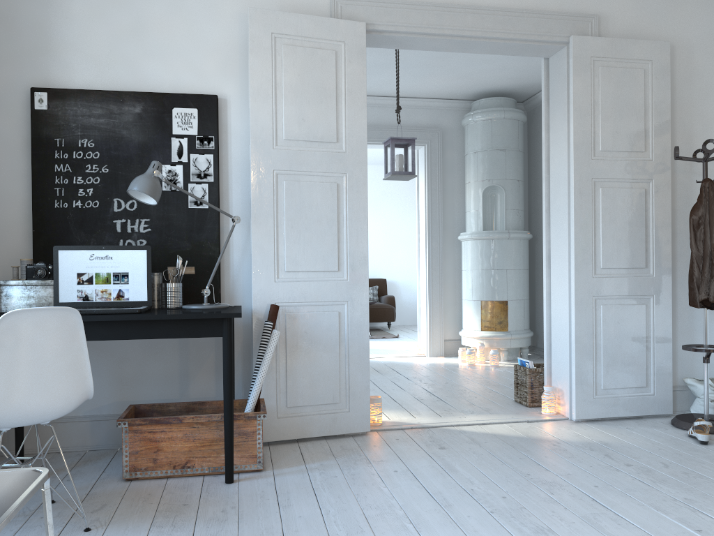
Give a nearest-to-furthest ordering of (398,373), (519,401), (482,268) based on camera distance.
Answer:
(519,401) → (398,373) → (482,268)

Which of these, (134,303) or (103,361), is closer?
(134,303)

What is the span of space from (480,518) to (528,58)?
4404 mm

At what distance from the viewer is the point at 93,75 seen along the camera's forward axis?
331 centimetres

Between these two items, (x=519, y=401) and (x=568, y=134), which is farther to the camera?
(x=519, y=401)

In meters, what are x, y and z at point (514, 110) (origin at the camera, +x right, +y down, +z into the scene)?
(1.62, -1.74, 6.38)

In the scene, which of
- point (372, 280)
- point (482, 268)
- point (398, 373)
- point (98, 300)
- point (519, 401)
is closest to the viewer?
point (98, 300)

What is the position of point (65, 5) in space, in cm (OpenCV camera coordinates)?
(-155, -145, 328)

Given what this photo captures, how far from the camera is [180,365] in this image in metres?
3.41

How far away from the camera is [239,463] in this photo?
2.88m

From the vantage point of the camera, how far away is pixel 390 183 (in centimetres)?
1082

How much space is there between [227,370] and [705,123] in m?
3.40

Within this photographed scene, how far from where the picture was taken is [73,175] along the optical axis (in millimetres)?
3245

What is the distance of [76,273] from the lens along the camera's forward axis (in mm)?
2943

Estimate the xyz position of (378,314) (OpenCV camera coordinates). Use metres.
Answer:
(0.35, 0.55, 9.78)

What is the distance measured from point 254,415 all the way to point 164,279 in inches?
37.8

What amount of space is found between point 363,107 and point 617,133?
159cm

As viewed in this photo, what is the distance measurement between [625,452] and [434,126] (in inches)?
178

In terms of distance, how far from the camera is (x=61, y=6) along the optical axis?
3281mm

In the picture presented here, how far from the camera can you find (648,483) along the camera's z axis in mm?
2681

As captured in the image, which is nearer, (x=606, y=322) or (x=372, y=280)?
(x=606, y=322)

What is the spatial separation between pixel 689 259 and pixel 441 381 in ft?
7.07

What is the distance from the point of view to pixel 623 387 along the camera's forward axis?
3814 mm
